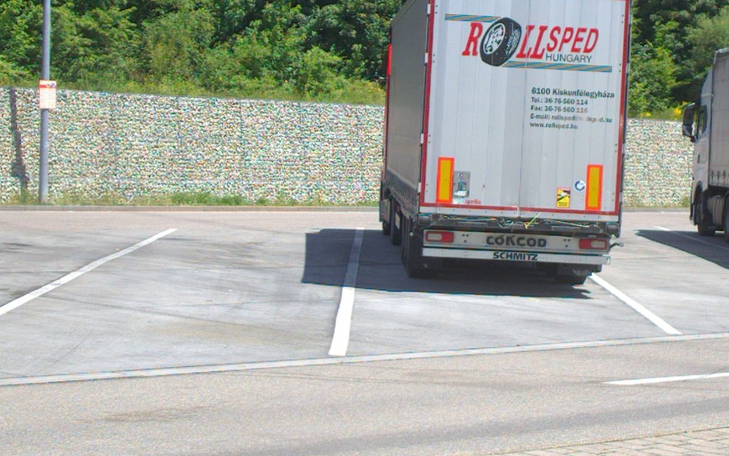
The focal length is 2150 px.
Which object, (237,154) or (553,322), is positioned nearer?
(553,322)

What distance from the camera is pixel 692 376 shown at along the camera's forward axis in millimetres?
17221

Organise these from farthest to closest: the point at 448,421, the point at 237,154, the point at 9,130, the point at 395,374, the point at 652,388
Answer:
the point at 237,154
the point at 9,130
the point at 395,374
the point at 652,388
the point at 448,421

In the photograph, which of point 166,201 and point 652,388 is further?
point 166,201

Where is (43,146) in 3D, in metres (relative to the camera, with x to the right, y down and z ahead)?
(-7.25, -1.84, 48.65)

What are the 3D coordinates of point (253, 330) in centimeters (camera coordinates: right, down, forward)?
(-109, 100, 2106)

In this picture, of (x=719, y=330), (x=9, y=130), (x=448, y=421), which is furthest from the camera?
(x=9, y=130)

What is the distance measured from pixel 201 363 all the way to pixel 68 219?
2390 centimetres

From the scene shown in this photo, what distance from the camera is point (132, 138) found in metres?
50.4

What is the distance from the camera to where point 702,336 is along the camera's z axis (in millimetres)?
22382

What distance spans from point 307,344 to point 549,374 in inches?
127

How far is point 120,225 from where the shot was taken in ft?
131

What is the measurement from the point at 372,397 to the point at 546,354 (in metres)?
4.57

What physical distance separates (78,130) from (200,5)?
6.20 metres

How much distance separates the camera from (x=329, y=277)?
28622 mm

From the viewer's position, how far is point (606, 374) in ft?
56.7

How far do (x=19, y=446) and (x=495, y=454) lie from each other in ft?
8.82

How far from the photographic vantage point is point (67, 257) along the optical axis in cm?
3018

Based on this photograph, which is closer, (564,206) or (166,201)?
(564,206)

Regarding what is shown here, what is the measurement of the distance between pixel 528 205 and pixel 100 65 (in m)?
27.0

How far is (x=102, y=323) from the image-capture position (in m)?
21.2

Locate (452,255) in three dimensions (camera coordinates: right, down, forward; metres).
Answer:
(1.19, 0.38, 29.03)

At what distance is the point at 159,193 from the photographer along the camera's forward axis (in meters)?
50.7
